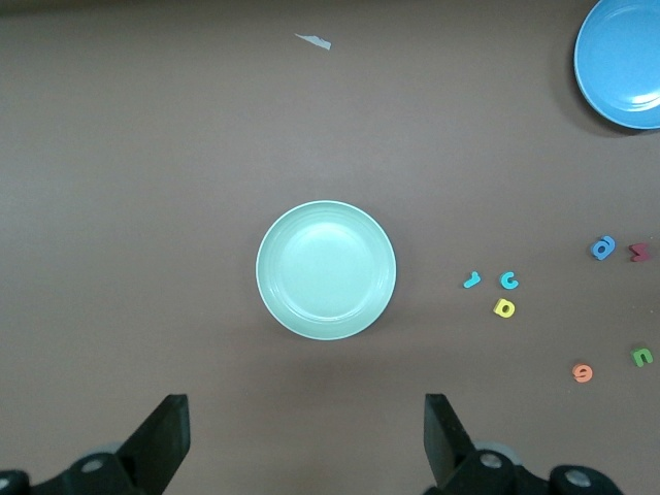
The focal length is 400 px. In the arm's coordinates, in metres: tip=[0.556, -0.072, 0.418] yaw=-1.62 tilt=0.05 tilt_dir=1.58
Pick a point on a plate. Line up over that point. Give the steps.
Plate: at (326, 263)
Where the gripper would land: (339, 268)
Offset right in the image ≈ -0.018 m
Offset up in the image ≈ 0.008 m
Image right, in the arm's axes = (cos(yaw), sin(yaw)) = (cos(-1.62), sin(-1.62)) = (-0.049, -0.999)
Image up, in the arm's axes = (-sin(yaw), cos(yaw)) = (0.999, -0.049)
Move = offset right × image right + offset up × image up = -0.018 × (-0.049, -0.999) + 0.008 × (0.999, -0.049) = (0.009, 0.018) m
Goal = tip + move = (0.556, -0.072) + (0.009, 0.018) = (0.565, -0.054) m
Distance to move = √(0.009² + 0.018²) = 0.02012 m
Lined up before the move (within 0.02 m)? 0.02012 ≥ 0.02, so no
